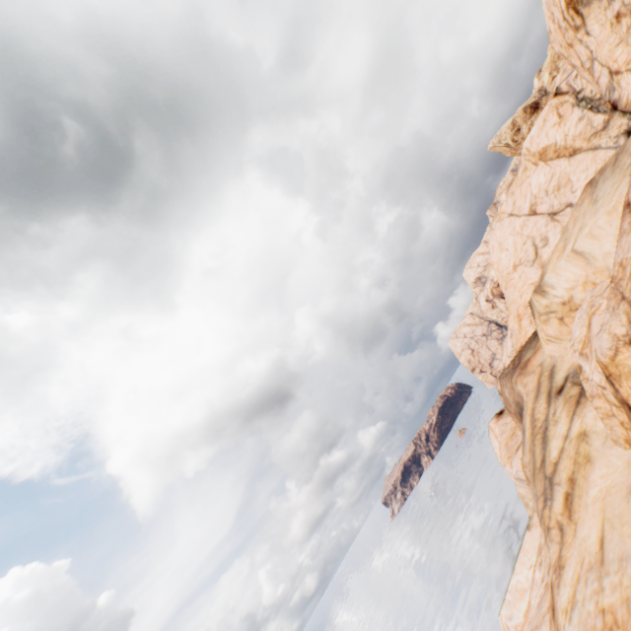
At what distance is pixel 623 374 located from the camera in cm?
583

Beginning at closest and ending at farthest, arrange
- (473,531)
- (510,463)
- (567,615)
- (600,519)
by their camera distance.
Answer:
(567,615) < (600,519) < (510,463) < (473,531)

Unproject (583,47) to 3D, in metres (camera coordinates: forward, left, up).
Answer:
(10.23, -8.68, 8.68)

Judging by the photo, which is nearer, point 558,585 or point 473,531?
point 558,585

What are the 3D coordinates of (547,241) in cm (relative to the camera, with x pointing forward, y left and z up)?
(1880, -1383, 443)

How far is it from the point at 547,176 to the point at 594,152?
334cm

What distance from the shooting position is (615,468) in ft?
21.6

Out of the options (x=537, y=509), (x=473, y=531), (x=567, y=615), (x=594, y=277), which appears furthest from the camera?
(x=473, y=531)

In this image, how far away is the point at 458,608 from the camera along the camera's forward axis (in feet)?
203

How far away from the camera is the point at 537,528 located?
15.4 metres

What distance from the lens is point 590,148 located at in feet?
49.5

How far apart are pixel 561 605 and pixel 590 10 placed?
605 inches

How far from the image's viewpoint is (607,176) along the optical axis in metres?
7.38

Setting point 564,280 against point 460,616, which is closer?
point 564,280

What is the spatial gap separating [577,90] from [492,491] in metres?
90.5

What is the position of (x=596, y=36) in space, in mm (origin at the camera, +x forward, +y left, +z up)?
(9672, -8629, 8538)

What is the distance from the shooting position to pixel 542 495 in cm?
859

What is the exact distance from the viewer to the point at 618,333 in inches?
229

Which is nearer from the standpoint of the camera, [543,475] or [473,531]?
[543,475]

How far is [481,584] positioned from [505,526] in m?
11.3

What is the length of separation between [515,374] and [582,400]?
16.4 feet

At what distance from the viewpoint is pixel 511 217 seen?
22.0m

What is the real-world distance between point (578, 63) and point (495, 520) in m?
84.2
